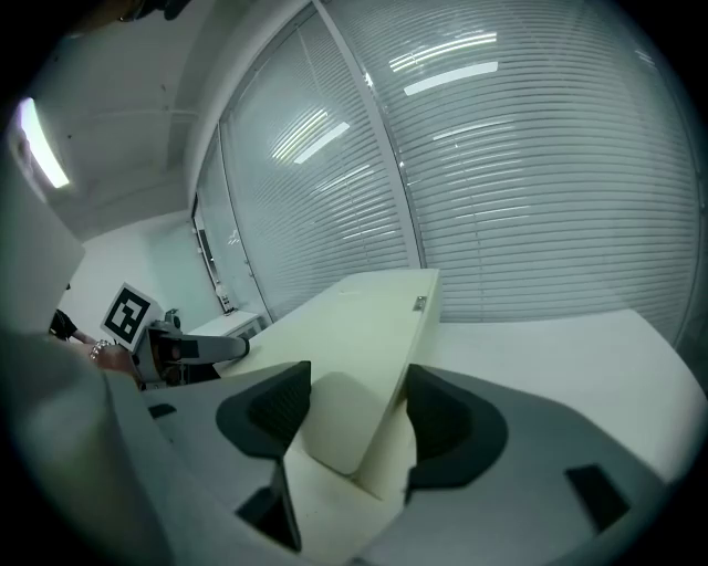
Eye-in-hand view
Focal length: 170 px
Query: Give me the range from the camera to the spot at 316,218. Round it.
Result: 61 cm
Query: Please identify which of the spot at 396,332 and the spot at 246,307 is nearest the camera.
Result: the spot at 396,332
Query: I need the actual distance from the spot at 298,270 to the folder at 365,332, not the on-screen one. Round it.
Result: 72 cm
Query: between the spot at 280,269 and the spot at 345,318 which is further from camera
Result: the spot at 280,269
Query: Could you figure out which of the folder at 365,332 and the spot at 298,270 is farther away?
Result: the spot at 298,270
